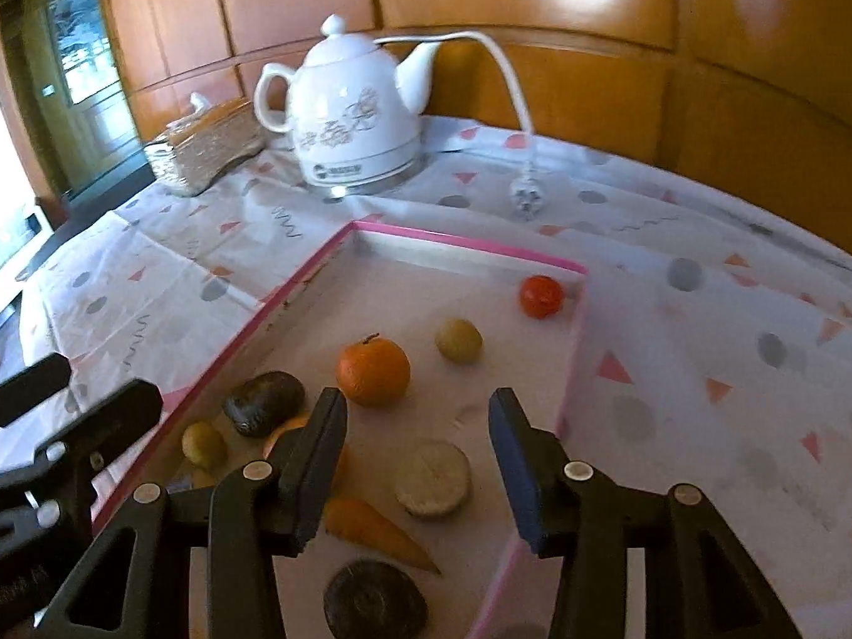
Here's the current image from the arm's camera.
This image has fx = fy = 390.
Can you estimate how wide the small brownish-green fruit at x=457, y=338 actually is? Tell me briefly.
2.9 cm
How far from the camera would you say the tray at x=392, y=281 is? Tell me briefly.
Its depth is about 28.6 cm.
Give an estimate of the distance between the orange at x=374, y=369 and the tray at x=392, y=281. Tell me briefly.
Estimated: 10.7 cm.
